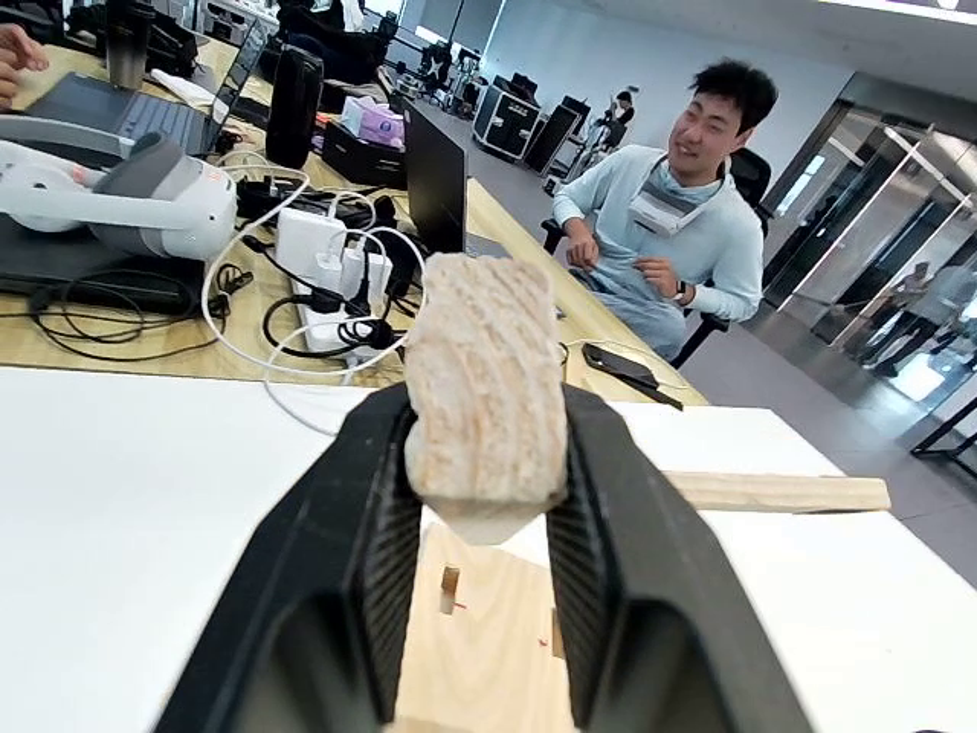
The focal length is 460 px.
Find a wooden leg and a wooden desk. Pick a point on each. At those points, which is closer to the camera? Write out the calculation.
Wooden leg: pixel (481, 384), depth ≈ 7.4 cm
Wooden desk: pixel (139, 365), depth ≈ 42.4 cm
Depths: 7.4 < 42.4
Closer: wooden leg
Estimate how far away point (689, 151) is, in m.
1.226
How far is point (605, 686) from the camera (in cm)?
6.0
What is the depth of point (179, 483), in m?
0.349
